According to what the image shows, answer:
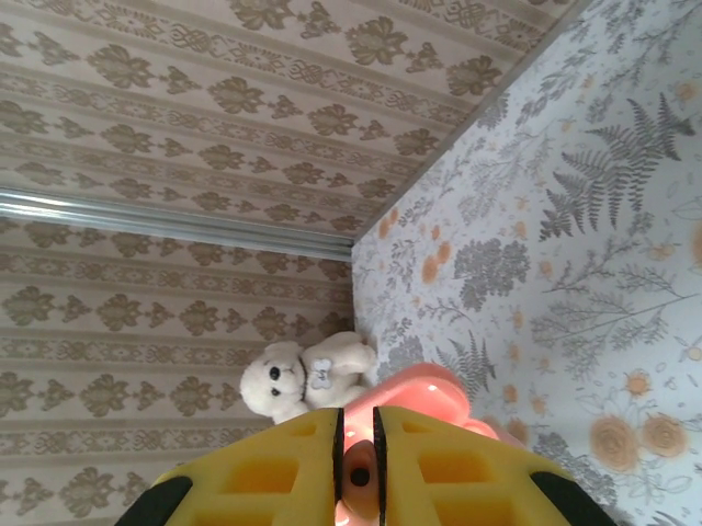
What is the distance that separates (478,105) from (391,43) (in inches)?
6.39

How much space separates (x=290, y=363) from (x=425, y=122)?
43.6 cm

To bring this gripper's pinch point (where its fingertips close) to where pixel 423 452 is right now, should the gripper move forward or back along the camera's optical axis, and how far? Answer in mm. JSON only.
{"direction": "back", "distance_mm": 23}

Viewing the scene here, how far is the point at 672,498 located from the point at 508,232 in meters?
0.28

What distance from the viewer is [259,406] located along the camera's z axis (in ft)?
2.35

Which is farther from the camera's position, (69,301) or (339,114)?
(69,301)

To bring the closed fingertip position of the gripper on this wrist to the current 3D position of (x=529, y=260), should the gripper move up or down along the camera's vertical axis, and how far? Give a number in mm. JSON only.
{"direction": "up", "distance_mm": 38}

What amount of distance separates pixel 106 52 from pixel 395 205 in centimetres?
46.2

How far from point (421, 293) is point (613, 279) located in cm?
30.3

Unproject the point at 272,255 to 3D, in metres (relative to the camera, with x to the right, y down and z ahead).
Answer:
(-0.173, -0.014, 0.910)

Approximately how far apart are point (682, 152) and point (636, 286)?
105 millimetres

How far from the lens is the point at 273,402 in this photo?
0.71 meters

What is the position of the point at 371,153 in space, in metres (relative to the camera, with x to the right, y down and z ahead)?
(0.027, -0.174, 0.688)

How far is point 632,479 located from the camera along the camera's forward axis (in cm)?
32.2

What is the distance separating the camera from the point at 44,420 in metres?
0.66

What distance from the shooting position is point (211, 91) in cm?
55.2

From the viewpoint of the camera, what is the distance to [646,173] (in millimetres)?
340

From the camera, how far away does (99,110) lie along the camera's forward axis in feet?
1.88

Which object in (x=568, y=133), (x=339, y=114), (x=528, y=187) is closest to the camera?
(x=568, y=133)

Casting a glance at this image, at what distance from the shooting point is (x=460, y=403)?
0.12 m

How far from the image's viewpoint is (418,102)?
583 mm

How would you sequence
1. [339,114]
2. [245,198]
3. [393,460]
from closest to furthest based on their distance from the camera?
[393,460] → [339,114] → [245,198]

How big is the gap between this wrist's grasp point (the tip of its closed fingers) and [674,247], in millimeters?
327

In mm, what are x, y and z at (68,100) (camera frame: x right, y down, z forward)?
(-374, -213, 554)

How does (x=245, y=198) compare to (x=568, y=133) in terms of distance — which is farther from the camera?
(x=245, y=198)

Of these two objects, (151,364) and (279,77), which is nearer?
(279,77)

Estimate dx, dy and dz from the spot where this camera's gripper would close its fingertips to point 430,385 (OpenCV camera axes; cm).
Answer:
(2.0, -0.1, 2.6)
